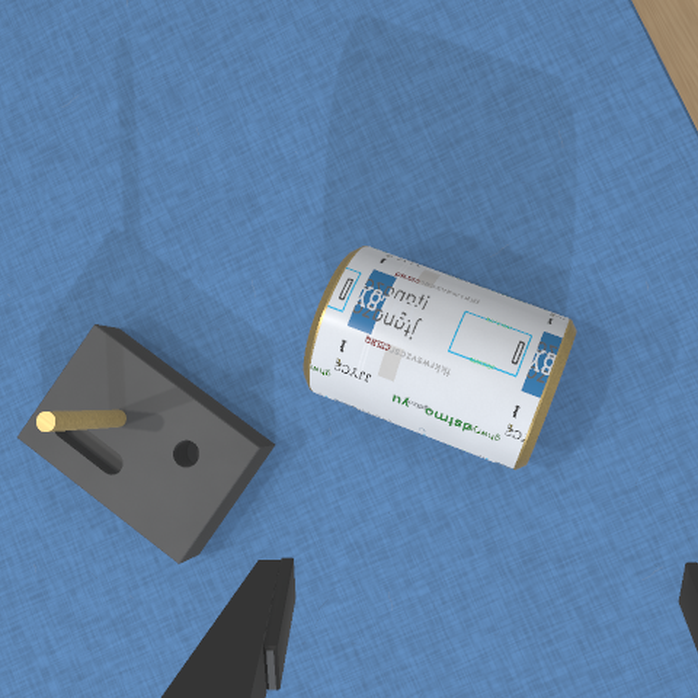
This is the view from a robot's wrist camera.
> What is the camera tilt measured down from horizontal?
78 deg
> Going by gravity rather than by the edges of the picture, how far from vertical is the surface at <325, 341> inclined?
71 deg
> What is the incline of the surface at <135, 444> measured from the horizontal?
0 deg
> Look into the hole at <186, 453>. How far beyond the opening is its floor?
2 centimeters
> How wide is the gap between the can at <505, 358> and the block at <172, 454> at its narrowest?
4 centimeters
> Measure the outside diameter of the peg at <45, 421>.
1 centimeter
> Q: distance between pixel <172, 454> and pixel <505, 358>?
18 centimeters
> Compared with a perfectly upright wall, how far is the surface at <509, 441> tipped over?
49 deg
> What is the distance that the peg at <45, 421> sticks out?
7 centimeters
